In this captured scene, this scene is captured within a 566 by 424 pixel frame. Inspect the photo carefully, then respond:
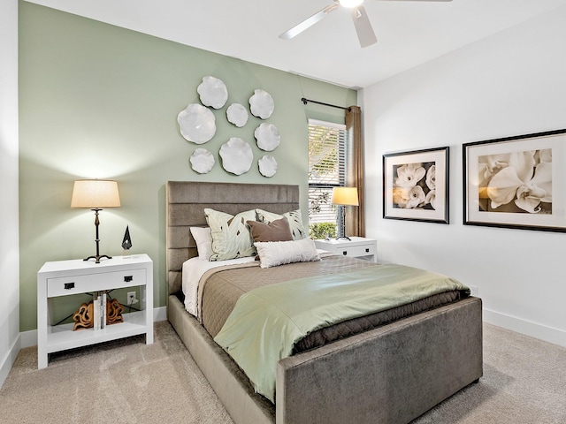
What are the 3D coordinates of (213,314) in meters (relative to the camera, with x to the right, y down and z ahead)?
(-0.46, 0.69, 2.12)

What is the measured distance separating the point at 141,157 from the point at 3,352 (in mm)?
1823

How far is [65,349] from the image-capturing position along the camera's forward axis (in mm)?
2322

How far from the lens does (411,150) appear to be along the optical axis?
12.7ft

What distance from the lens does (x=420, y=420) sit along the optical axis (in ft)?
5.68

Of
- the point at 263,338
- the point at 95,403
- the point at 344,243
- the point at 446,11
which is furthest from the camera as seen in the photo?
the point at 344,243

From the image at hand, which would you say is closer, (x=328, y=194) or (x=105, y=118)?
(x=105, y=118)

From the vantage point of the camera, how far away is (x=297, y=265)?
103 inches

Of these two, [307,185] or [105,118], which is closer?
[105,118]

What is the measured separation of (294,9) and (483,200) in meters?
2.52

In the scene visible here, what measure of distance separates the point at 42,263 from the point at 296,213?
2.37 m

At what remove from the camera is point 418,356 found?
1.71 m

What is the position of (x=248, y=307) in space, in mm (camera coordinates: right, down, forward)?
(-191, 524, 1730)

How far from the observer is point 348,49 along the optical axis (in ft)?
11.0

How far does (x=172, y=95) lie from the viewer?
10.5 feet

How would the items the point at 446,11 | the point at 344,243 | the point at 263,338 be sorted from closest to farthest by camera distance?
the point at 263,338, the point at 446,11, the point at 344,243

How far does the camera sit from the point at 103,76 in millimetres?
2885

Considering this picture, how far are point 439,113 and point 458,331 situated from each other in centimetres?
255

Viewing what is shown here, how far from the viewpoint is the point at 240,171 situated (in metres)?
3.59

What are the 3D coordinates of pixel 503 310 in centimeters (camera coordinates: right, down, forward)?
(212, 95, 304)

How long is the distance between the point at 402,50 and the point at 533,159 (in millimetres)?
1668

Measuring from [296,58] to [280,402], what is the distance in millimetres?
3395

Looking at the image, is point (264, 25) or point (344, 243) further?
point (344, 243)
